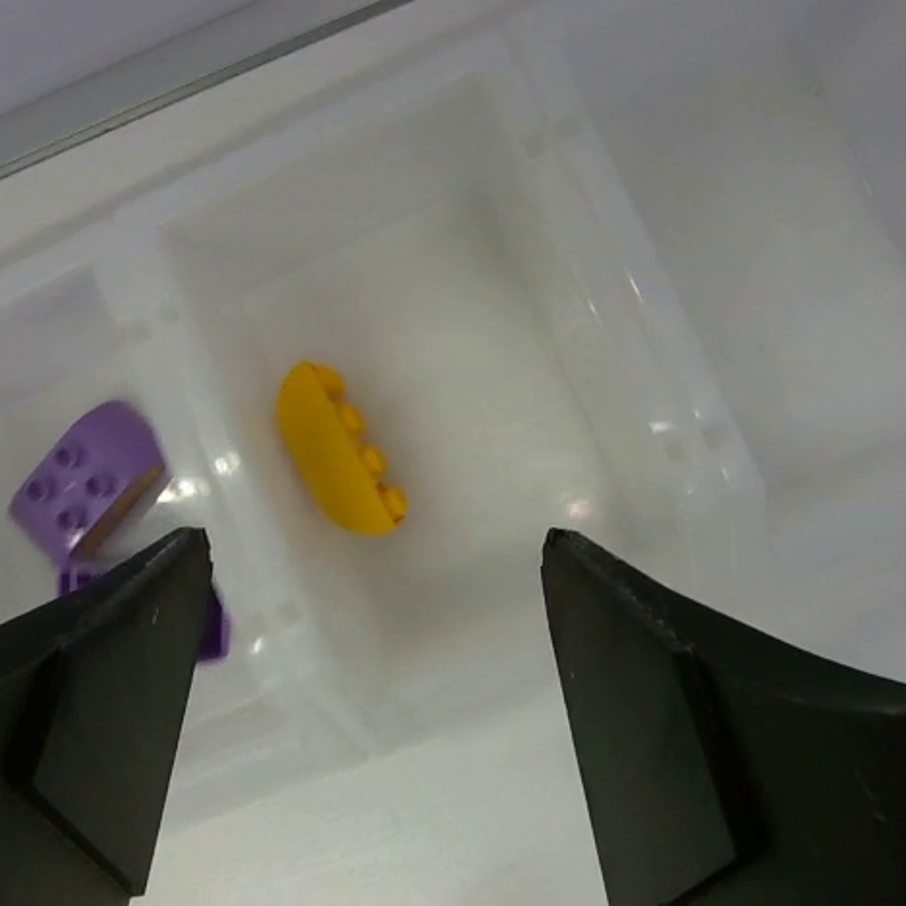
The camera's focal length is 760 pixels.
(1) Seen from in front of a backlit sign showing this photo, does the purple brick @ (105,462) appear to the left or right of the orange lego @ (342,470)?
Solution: Left
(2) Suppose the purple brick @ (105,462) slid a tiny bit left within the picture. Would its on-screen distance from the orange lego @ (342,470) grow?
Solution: Yes
